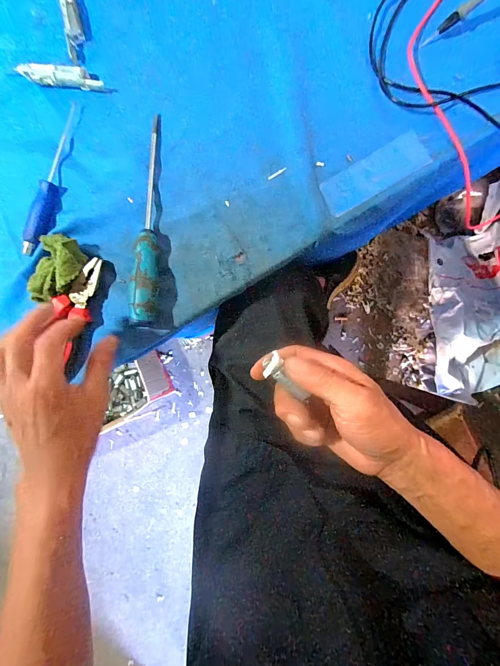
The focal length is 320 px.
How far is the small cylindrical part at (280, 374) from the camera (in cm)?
26.8
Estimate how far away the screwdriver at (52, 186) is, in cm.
38.7
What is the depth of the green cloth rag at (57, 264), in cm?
36.7
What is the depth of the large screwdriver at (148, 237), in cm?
35.9
